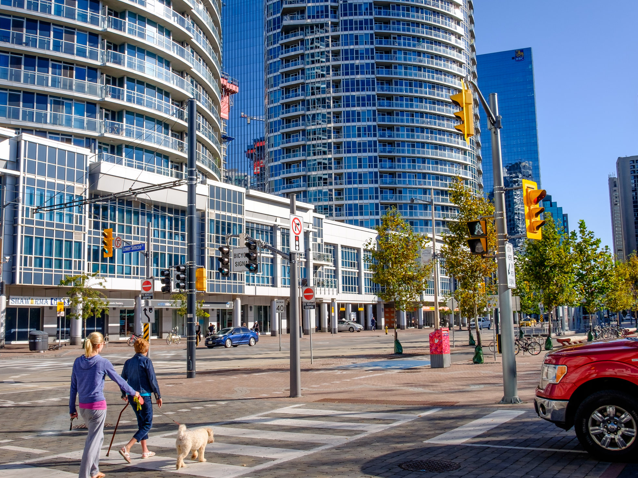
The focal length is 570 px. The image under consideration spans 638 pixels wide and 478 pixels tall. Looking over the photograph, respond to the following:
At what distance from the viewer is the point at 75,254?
45475 mm

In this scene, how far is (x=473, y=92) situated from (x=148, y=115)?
148 feet

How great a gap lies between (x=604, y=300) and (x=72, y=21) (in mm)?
48274

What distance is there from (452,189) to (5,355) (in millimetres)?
27681

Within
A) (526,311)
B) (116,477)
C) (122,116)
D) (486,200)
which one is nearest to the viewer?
(116,477)

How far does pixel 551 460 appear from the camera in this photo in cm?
733

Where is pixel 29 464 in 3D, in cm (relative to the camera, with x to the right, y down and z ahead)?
(-409, 318, 791)

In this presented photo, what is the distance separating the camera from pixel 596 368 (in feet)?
23.7

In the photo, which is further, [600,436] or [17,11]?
[17,11]

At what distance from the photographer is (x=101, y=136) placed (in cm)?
4961

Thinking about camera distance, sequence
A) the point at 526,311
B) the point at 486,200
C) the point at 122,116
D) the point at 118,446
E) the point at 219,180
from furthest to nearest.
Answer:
the point at 219,180 > the point at 122,116 > the point at 526,311 > the point at 486,200 > the point at 118,446

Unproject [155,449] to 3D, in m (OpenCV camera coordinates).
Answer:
(-2.54, 3.26, 8.76)

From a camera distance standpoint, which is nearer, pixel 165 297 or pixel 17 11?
pixel 17 11

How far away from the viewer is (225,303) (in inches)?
2386

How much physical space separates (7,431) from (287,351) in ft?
85.8

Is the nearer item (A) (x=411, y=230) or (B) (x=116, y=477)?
(B) (x=116, y=477)

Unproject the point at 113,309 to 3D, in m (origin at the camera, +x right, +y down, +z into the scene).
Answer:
(-18.37, 6.34, 50.70)

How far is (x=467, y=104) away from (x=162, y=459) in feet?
27.6

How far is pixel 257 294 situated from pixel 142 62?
26.5m

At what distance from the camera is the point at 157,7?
54.1 m

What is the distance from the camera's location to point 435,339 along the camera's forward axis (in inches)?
853

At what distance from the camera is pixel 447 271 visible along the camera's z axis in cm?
2906

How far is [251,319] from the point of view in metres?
65.2
